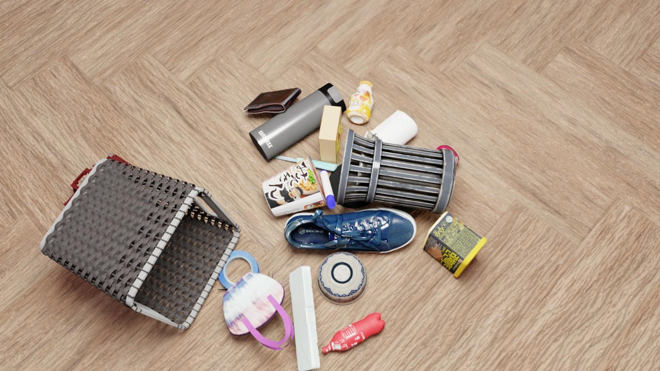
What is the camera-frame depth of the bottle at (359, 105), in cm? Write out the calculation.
Edge pixels: (368, 81), (355, 123)
Physical span across the line of sight ≈ 11.3 cm
Span in the image = √((368 − 355)² + (123 − 81)²) = 44 px
Focal length ≈ 470 px
Depth = focal length × physical span ÷ span in the image = 470 × 11.3 ÷ 44 = 120.7 cm
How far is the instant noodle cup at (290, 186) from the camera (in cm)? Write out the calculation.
Edge pixels: (265, 200), (320, 180)
Physical span across the line of sight ≈ 13.3 cm
Span in the image = √((320 − 265)² + (200 − 180)²) = 59 px
Depth = focal length × physical span ÷ span in the image = 470 × 13.3 ÷ 59 = 105.9 cm
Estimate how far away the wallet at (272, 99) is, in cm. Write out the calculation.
Edge pixels: (244, 107), (295, 100)
Physical span across the line of sight ≈ 12.9 cm
Span in the image = √((295 − 244)² + (107 − 100)²) = 51 px
Depth = focal length × physical span ÷ span in the image = 470 × 12.9 ÷ 51 = 118.9 cm
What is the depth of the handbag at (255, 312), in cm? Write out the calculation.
Edge pixels: (264, 274), (264, 345)
Physical span across the line of sight ≈ 14.7 cm
Span in the image = 345 − 274 = 71 px
Depth = focal length × physical span ÷ span in the image = 470 × 14.7 ÷ 71 = 97.3 cm
